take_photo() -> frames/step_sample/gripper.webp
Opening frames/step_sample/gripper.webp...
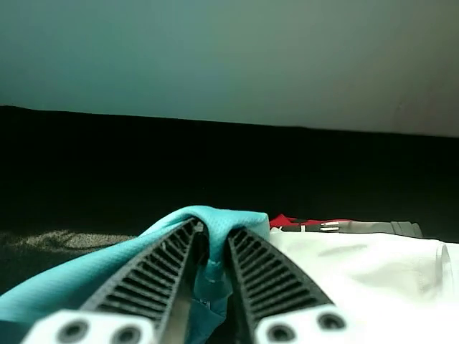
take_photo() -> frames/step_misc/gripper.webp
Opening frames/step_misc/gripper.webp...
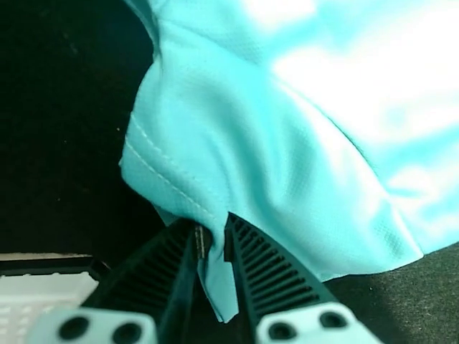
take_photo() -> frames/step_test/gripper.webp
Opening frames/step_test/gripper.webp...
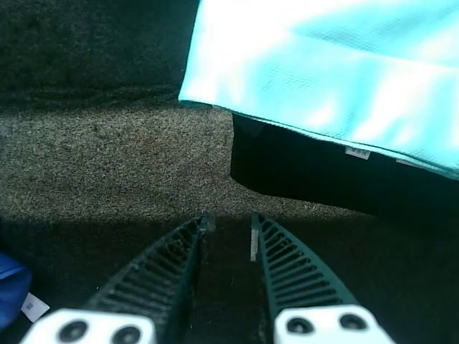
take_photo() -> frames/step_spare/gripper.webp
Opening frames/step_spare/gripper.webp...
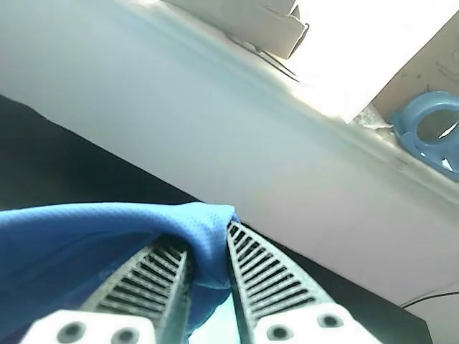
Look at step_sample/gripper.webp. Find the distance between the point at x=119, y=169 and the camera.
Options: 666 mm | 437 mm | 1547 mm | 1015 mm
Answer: 437 mm
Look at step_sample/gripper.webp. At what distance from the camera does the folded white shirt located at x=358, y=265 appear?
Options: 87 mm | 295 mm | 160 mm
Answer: 295 mm
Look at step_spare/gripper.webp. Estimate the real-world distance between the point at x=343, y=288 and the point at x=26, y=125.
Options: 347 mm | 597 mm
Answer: 597 mm
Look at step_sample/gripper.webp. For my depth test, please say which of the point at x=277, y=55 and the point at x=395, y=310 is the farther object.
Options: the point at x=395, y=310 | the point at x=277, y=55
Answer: the point at x=277, y=55
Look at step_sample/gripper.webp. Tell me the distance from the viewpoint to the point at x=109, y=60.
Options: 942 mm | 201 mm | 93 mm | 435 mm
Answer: 435 mm
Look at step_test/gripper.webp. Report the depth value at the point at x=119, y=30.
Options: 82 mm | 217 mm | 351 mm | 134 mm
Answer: 217 mm
